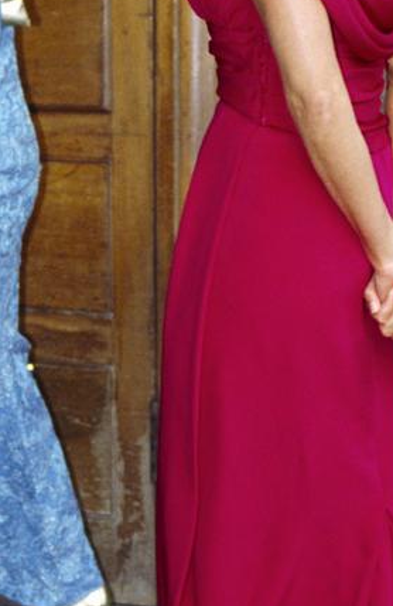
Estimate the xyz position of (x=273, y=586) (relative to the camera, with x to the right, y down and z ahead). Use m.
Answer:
(0.13, 0.47, 3.66)

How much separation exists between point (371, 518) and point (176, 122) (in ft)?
5.75

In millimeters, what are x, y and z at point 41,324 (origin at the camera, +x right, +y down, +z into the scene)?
(-382, 54, 5435)

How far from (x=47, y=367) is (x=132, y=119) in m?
0.67

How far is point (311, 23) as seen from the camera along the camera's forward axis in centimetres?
346

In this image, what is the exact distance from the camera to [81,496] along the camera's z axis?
5454 millimetres

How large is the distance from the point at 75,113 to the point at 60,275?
403 millimetres

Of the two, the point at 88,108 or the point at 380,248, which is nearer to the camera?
the point at 380,248

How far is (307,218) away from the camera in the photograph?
3648 millimetres

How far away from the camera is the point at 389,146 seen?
384 cm

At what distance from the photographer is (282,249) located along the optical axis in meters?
3.65

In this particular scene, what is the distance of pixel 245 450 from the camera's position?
3.69 m

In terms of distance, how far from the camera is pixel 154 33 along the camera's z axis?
16.8 ft

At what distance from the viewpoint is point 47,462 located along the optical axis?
16.5 ft

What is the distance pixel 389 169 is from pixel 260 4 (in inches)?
18.1

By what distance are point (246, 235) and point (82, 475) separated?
1879 millimetres

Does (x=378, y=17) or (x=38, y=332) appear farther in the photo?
(x=38, y=332)

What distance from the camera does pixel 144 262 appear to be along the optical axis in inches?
207

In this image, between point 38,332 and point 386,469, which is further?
point 38,332

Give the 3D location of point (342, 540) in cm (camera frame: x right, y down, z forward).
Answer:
(24, 39, 362)

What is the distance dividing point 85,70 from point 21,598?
4.10 ft
